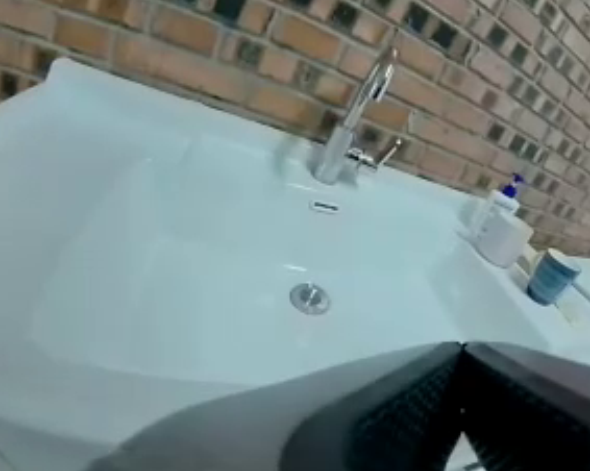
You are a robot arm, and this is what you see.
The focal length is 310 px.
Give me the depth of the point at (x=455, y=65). Approx. 50.1 cm
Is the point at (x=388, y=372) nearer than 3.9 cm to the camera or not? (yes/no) No
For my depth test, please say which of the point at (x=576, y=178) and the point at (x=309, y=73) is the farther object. The point at (x=576, y=178)
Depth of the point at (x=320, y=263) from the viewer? Approx. 57.2 cm
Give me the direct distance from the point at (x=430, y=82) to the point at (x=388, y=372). Approx. 59.9 cm
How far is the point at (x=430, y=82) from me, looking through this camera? Approx. 52.6 cm
